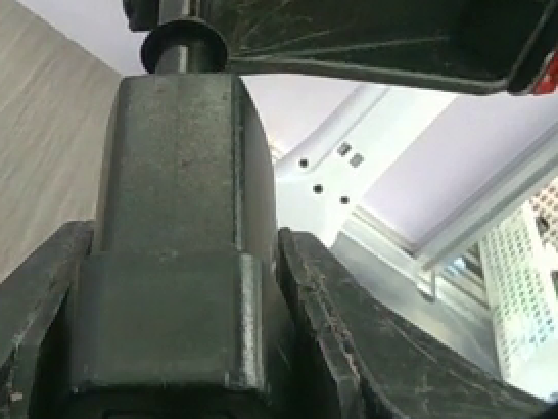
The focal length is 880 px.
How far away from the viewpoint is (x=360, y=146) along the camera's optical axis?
55.6 centimetres

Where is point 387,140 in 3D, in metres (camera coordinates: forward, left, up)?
(0.554, -0.066, 0.044)

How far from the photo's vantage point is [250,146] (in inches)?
4.71

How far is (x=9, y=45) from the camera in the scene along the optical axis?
30.26 inches

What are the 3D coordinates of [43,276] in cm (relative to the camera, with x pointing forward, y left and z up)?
(11.3, 3.1, -0.9)

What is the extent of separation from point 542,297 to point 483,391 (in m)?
0.842

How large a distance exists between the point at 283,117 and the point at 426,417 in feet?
2.732

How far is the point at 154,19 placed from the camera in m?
0.165

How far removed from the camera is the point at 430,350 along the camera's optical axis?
93mm

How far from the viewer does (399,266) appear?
3.065 ft

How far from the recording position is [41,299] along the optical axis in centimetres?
10.6

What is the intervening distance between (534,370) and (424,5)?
29.69 inches

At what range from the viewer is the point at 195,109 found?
0.123 meters

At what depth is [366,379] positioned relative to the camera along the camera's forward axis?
0.279ft

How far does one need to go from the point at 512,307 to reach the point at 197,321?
88.7cm

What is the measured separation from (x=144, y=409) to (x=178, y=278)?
1.5 centimetres

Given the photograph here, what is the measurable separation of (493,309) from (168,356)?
36.30 inches

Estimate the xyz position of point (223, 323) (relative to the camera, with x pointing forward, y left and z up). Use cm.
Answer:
(9.3, 0.6, -1.2)
